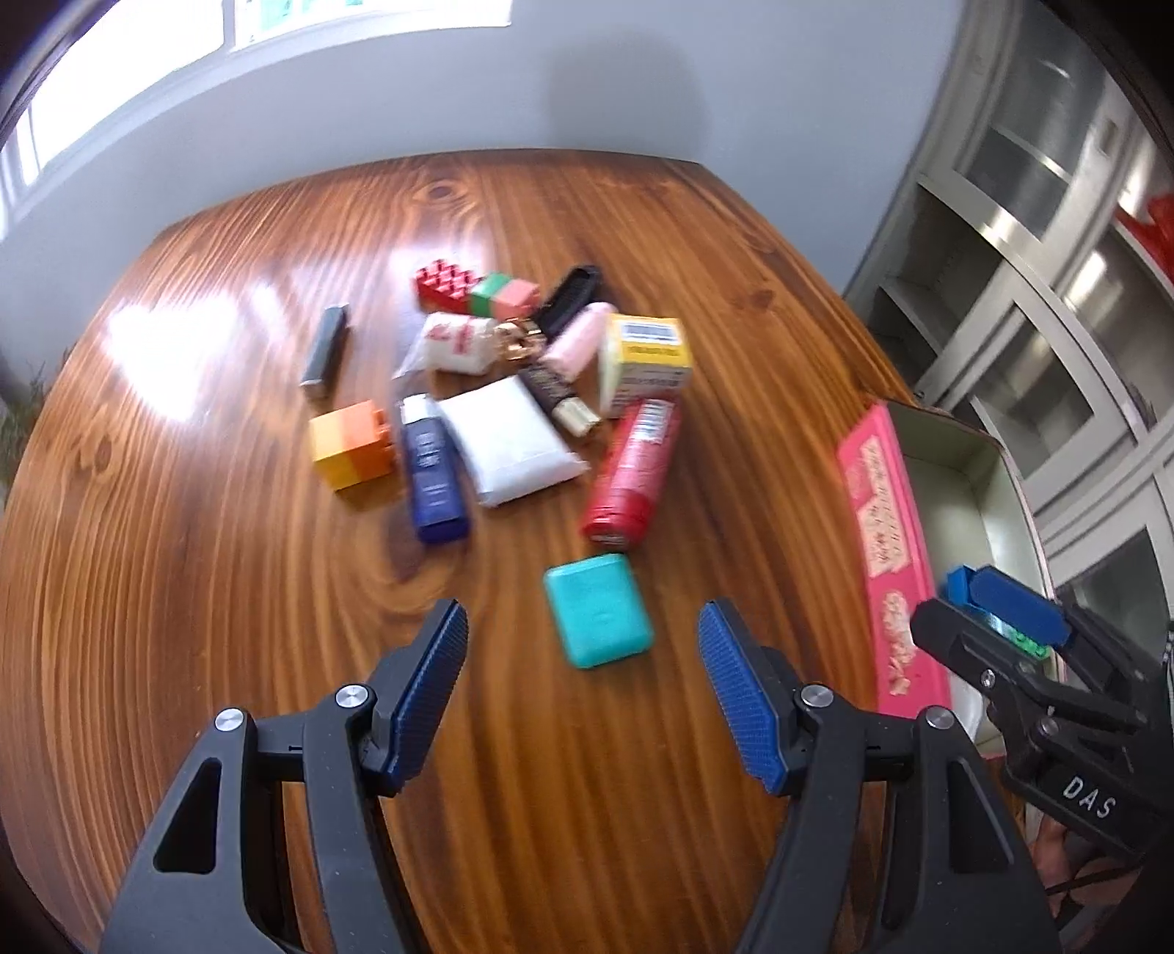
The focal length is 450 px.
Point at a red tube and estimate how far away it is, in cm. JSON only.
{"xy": [625, 494], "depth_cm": 22.2}
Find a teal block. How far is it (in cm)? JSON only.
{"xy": [596, 604], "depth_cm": 20.5}
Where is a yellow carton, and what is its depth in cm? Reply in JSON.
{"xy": [646, 359], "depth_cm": 24.3}
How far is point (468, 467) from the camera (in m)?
0.244
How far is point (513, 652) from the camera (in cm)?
20.4
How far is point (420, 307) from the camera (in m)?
0.322
